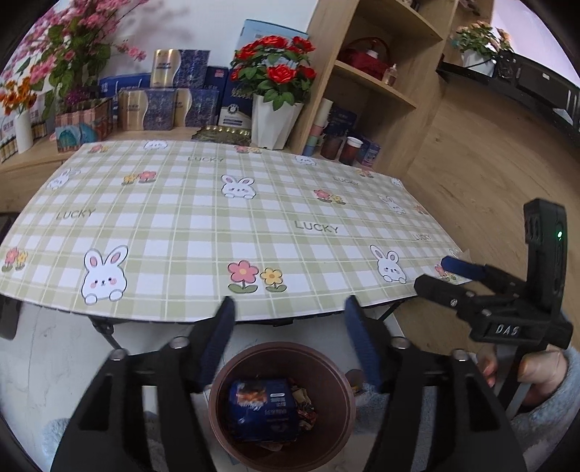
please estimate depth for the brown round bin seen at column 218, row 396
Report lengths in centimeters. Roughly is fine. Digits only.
29
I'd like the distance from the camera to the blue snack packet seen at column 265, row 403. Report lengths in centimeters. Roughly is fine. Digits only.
38
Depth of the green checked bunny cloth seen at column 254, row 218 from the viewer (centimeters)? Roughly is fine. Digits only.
39
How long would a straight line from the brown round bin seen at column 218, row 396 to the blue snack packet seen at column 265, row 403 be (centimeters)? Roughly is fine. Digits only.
15
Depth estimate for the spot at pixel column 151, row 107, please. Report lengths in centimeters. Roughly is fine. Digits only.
60
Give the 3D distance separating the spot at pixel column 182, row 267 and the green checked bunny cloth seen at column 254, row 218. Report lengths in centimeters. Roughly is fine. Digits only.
16
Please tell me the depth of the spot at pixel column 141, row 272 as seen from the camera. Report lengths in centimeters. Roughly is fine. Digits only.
24
